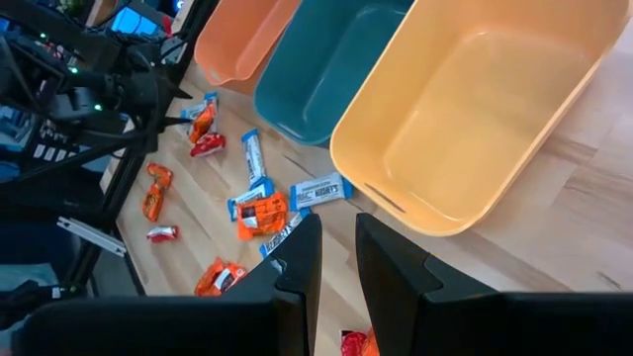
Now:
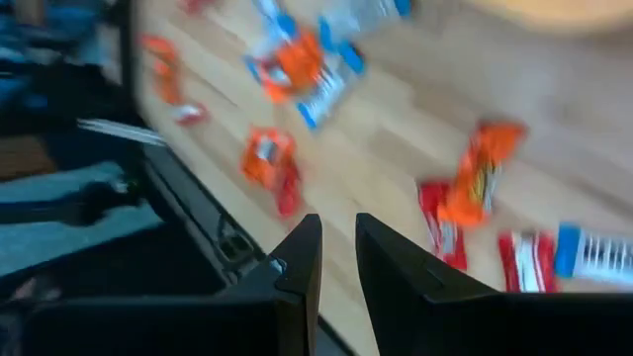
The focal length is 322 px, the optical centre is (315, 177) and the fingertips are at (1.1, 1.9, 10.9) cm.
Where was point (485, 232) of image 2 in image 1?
out of view
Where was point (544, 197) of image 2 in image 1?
out of view
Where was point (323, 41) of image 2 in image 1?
[291, 204]
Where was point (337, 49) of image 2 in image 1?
[299, 211]
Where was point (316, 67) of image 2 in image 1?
[280, 220]
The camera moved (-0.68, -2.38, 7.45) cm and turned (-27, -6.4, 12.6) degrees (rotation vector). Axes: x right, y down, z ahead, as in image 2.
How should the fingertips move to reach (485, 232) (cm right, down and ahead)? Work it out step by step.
In image 1: out of view, so can't triangulate
Depth ≈ 24.4 cm
Right of the camera ≈ 13.0 cm
Down from the camera ≈ 4.3 cm
Offset = (right, down, depth) - fingertips = (13.0, 4.3, 24.4) - (1.1, 1.9, 10.9) = (11.9, 2.4, 13.5) cm
Between the fingers? no
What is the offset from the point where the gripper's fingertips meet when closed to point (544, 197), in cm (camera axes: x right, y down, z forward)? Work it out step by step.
In image 1: out of view, so can't triangulate
Depth ≈ 21.1 cm
Right of the camera ≈ 15.2 cm
Down from the camera ≈ 1.3 cm
Offset = (right, down, depth) - fingertips = (15.2, 1.3, 21.1) - (1.1, 1.9, 10.9) = (14.1, -0.6, 10.2) cm
Between the fingers? no
